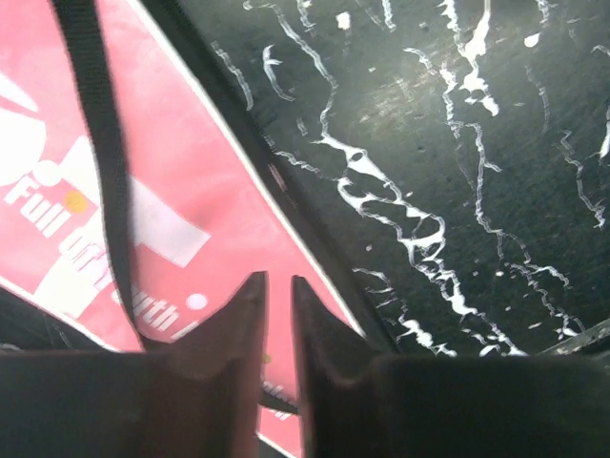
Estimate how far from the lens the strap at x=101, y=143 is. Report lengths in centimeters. 19.5
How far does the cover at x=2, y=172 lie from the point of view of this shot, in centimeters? 19.9
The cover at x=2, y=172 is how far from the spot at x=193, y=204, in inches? 3.8
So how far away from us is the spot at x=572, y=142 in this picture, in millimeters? 226
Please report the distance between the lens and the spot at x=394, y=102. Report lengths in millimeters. 211
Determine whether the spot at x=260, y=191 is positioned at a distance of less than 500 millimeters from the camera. Yes.
